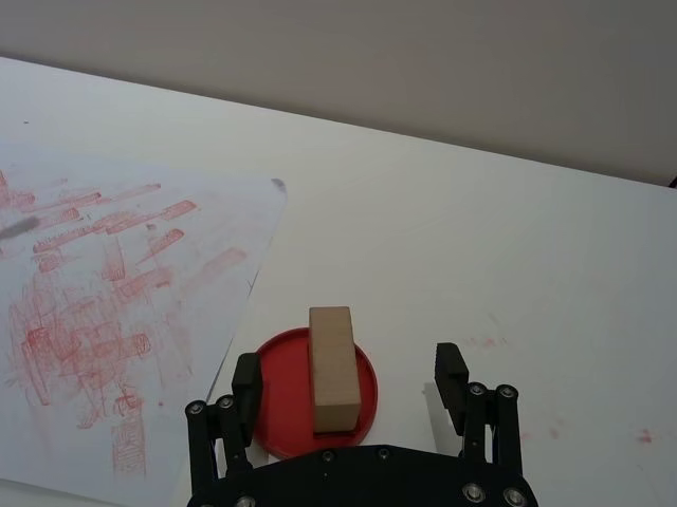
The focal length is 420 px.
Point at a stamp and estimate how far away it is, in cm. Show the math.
Position in the image: (335, 364)
Edge pixels: (311, 370), (356, 368)
Apparent size = √((356 - 311)² + (370 - 368)²) = 45 px
Physical size ≈ 1.8 cm
Distance = focal length · physical size / apparent size = 420 · 1.8 / 45 = 16.8 cm
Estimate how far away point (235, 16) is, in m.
0.312
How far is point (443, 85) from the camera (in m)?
0.317
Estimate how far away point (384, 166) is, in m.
0.316
